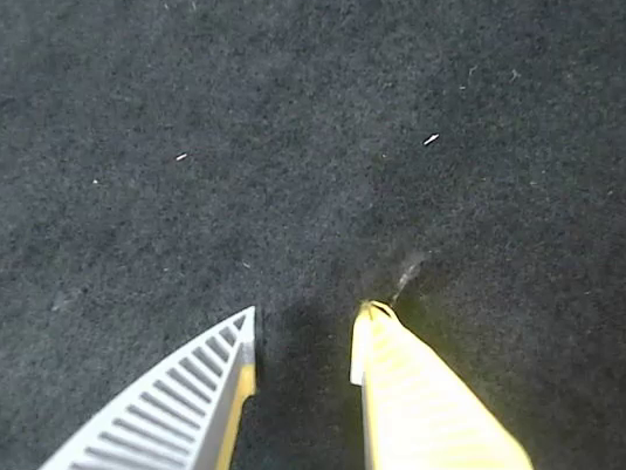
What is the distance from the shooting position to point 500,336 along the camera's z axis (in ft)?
0.455

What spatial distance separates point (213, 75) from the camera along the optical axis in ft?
0.488

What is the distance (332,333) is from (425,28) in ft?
0.289

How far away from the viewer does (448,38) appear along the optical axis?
15.2 centimetres

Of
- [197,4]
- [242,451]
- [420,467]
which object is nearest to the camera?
[420,467]

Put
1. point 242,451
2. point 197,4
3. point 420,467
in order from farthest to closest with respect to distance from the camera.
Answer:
point 197,4 > point 242,451 > point 420,467

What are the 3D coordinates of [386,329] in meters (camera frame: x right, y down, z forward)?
(0.016, 0.021, 0.119)

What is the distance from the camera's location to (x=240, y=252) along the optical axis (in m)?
0.140

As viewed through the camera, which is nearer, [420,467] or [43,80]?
[420,467]

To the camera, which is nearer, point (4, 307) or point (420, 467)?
point (420, 467)

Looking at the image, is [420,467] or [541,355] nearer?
[420,467]

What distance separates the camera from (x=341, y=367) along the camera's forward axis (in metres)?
0.136

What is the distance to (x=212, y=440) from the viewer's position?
0.093 metres

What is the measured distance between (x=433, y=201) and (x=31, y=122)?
0.370ft

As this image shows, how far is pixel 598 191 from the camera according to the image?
146 millimetres

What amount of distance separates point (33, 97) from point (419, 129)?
0.108 m

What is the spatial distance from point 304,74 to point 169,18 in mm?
42

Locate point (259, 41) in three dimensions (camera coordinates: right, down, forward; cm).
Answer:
(-1.5, -5.4, 15.1)

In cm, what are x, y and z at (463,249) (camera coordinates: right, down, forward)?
(4.0, 0.4, 14.2)

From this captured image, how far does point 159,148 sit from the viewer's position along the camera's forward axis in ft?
0.476

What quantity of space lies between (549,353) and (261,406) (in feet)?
0.243

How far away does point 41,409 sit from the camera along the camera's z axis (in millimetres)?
133

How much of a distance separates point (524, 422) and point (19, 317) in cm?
13.2
